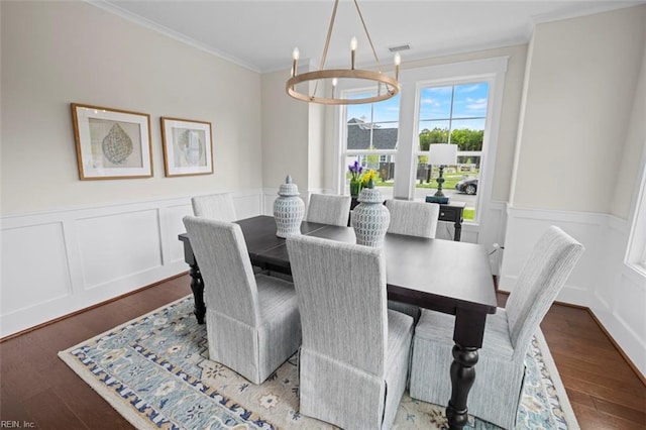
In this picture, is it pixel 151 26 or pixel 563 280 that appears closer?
pixel 563 280

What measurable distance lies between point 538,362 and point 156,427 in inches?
92.1

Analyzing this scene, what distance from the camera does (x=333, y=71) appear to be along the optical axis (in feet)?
5.41

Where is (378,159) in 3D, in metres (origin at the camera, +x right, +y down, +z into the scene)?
(0.75, -0.75, 4.00)

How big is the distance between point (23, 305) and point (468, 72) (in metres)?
4.64

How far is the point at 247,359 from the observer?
5.73 feet

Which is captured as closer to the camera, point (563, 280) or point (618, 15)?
point (563, 280)

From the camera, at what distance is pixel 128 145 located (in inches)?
109

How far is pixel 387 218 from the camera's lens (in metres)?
1.82

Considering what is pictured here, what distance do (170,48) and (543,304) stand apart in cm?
373

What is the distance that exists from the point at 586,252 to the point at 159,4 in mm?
4343

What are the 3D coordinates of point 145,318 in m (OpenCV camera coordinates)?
(-1.48, 0.87, 2.46)

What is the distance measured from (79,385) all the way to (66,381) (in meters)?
0.11

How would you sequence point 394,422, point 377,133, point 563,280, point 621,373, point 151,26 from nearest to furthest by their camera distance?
point 563,280, point 394,422, point 621,373, point 151,26, point 377,133

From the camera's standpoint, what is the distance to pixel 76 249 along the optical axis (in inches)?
98.1

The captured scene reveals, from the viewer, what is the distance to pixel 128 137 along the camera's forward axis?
108 inches

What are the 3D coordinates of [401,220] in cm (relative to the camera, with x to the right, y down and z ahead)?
(65, 5, 243)

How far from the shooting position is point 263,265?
1.88 metres

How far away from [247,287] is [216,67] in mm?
3047

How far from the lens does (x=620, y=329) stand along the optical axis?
217cm

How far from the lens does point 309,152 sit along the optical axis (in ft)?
13.0

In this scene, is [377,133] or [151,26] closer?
[151,26]

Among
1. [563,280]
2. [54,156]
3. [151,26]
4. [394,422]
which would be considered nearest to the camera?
[563,280]
